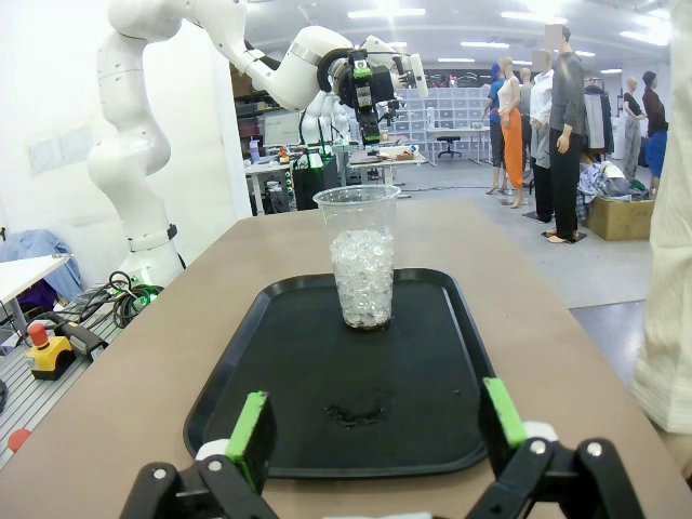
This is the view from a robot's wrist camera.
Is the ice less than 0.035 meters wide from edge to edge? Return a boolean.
false
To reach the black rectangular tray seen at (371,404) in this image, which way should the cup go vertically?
down
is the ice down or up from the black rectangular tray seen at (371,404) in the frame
up
